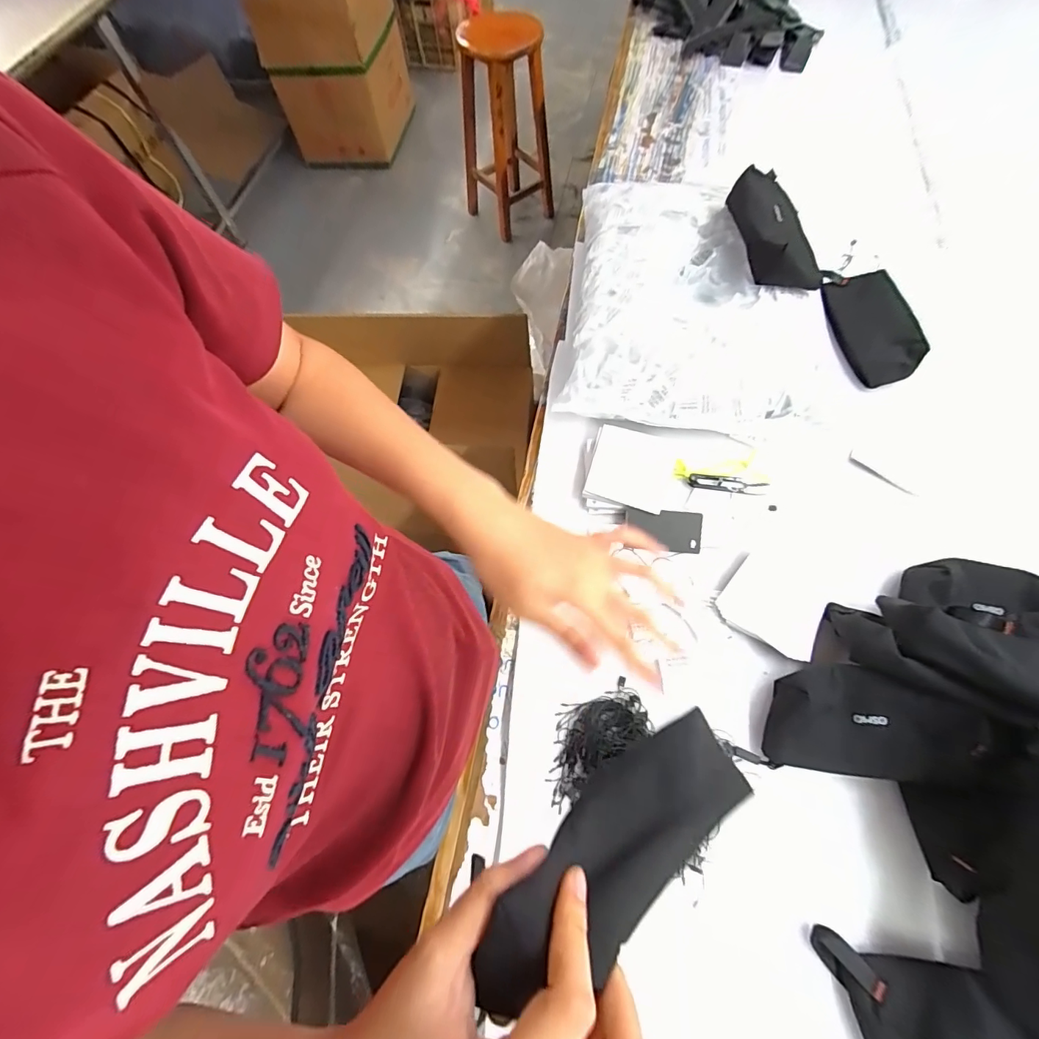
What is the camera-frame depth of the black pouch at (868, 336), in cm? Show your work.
Edge pixels: (825, 276), (881, 387)
Real size across the view ≈ 18.2 cm
Apparent size = sqrt((881 - 825)^2 + (387 - 276)^2) = 124 px
Focal length ≈ 460 px
Distance from the camera = focal length * real size / apparent size = 460 * 18.2 / 124 = 67.5 cm
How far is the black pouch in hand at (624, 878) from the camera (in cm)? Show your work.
Edge pixels: (712, 730), (492, 1018)
Real size across the view ≈ 17.8 cm
Apparent size = sqrt((712 - 492)^2 + (1018 - 730)^2) = 362 px
Distance from the camera = focal length * real size / apparent size = 460 * 17.8 / 362 = 22.6 cm
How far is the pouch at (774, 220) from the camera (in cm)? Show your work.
Edge pixels: (752, 165), (802, 290)
Real size across the view ≈ 17.8 cm
Apparent size = sqrt((802 - 752)^2 + (290 - 165)^2) = 135 px
Distance from the camera = focal length * real size / apparent size = 460 * 17.8 / 135 = 60.7 cm
